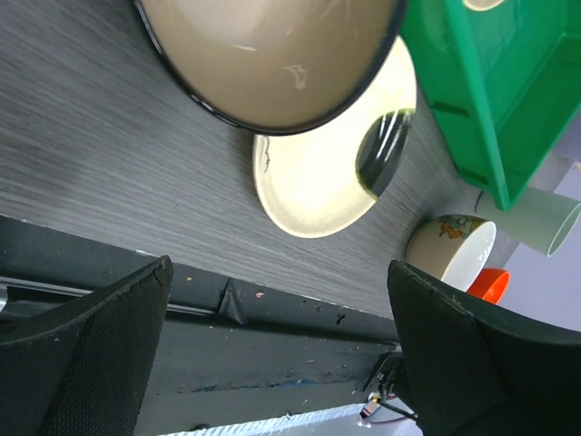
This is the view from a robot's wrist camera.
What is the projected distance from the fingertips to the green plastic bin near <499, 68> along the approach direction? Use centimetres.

28 centimetres.

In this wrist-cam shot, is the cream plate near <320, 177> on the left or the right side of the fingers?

Right.

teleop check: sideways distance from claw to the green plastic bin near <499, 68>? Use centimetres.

Right: 23 centimetres.

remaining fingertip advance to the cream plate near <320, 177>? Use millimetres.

117 millimetres.

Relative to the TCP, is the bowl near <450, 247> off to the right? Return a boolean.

True

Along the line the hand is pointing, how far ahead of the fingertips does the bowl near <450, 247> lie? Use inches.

5 inches.

